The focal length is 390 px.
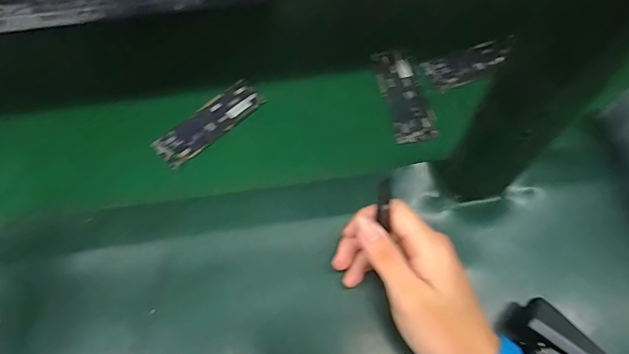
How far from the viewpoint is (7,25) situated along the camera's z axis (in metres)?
0.48

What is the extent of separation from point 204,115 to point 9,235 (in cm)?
21.8

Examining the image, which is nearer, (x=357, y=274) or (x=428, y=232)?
(x=428, y=232)

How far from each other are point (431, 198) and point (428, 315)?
13.2cm

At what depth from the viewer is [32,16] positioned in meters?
0.48

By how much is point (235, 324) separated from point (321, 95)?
25.4cm

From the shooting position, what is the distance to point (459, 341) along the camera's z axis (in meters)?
0.27

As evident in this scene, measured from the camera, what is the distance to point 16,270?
0.36 metres

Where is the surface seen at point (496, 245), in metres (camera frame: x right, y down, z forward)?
(0.169, 0.064, 0.363)

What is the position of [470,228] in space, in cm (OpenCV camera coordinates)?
(14.5, 4.8, 36.4)

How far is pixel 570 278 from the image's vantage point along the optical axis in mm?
368

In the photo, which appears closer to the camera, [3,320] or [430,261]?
[430,261]

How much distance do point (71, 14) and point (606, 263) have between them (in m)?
0.65

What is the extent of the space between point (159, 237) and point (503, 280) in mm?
317

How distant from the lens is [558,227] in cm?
37.8

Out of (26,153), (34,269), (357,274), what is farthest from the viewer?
(26,153)

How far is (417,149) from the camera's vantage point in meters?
0.40

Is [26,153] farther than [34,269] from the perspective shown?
Yes

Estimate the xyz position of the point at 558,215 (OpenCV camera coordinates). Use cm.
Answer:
(23.5, 3.8, 37.7)

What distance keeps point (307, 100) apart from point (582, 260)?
317 millimetres

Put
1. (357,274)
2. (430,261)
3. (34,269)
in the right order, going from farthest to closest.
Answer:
(34,269) > (357,274) > (430,261)

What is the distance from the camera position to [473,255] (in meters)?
0.35

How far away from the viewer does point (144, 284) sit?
13.98 inches
